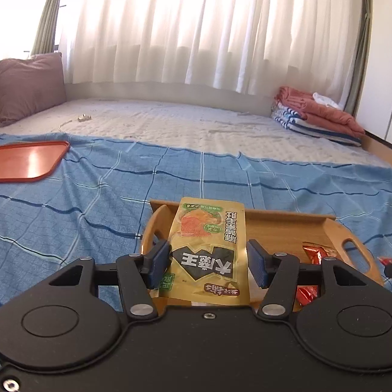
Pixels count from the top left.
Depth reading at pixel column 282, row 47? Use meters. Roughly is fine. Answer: 1.22
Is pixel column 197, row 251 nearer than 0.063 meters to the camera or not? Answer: nope
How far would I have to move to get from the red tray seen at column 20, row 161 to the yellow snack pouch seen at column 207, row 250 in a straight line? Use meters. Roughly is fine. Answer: 0.61
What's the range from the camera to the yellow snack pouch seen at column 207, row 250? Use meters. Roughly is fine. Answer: 0.14
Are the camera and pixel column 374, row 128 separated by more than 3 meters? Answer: nope
